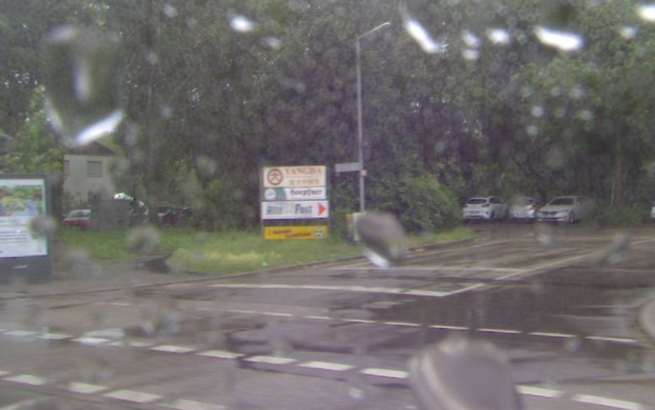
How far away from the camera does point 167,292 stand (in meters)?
15.2

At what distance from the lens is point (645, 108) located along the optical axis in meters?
35.3

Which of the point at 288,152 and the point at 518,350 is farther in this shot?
the point at 288,152

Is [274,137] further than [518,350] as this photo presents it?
Yes

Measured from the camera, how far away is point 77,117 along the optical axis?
52831 millimetres

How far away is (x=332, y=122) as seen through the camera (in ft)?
110

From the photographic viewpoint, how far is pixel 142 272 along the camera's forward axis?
19207 mm

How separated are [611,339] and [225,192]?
93.8 ft

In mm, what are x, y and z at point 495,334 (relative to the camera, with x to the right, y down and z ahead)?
(2047, 1525, 9416)

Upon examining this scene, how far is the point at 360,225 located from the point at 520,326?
15.0 metres

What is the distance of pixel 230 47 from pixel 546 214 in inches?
736

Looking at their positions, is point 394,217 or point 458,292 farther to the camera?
point 394,217

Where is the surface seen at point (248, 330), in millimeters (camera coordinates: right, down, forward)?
(-1016, 1575, 10201)

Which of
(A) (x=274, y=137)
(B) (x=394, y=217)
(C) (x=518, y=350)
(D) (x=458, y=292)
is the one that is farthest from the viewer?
(A) (x=274, y=137)

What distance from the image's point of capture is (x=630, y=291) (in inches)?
510

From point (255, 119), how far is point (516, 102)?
16508 millimetres

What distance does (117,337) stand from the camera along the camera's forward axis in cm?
975

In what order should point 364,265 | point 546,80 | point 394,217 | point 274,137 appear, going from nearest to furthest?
point 364,265
point 394,217
point 274,137
point 546,80

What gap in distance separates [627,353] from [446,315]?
9.97 feet

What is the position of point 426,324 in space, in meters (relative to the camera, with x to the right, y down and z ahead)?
(1.31, 1.51, 10.18)

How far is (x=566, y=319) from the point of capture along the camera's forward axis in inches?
414

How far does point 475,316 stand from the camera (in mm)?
10797

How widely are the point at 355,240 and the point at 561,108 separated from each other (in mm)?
20505
